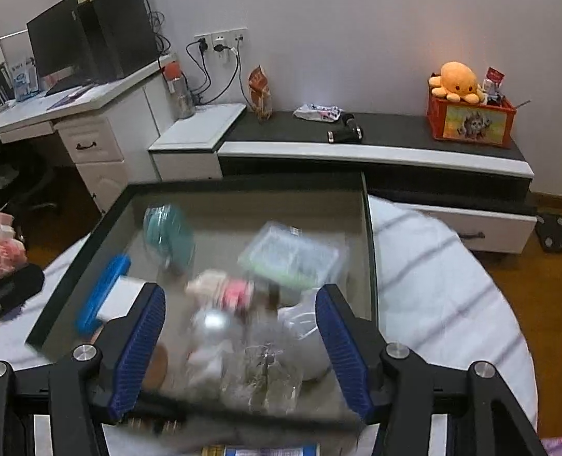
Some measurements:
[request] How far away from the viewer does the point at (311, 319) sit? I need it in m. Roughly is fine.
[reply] approx. 0.22 meters
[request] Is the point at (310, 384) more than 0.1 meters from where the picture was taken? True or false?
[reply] true
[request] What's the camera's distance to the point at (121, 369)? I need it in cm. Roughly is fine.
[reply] approx. 7 centimeters
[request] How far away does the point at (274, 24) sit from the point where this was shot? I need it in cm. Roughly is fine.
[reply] approx. 110 centimeters
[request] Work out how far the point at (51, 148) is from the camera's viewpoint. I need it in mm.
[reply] approx. 1897 millimeters
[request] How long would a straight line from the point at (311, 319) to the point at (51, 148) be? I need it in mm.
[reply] approx. 2499 millimeters
